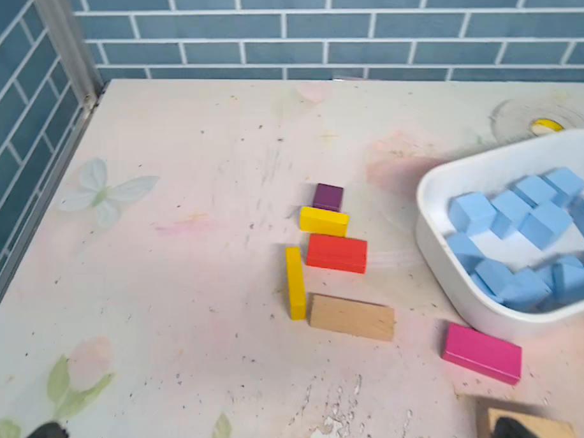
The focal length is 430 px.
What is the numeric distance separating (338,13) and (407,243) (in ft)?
1.011

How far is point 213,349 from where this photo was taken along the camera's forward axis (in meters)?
0.393

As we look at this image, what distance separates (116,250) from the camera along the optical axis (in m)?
0.450

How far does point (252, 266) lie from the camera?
440 millimetres

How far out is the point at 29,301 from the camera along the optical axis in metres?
0.423

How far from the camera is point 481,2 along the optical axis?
548mm

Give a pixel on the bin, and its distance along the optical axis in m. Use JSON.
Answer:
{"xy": [507, 317], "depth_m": 0.348}

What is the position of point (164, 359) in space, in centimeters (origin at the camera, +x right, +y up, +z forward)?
(-11.4, -11.6, 38.8)

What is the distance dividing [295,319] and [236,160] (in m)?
0.206

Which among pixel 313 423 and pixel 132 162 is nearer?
pixel 313 423

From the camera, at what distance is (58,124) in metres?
0.628

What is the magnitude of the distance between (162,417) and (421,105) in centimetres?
46.0

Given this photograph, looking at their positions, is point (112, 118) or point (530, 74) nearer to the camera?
point (112, 118)

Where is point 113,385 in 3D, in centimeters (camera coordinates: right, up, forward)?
(-15.4, -13.2, 37.5)

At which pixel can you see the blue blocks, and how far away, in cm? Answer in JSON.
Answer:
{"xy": [553, 235], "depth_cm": 42.9}

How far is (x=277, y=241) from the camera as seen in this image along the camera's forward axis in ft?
1.500

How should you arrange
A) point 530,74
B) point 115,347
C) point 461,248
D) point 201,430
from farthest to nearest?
point 530,74 → point 461,248 → point 115,347 → point 201,430

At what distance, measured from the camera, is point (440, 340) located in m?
0.398

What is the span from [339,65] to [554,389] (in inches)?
17.70
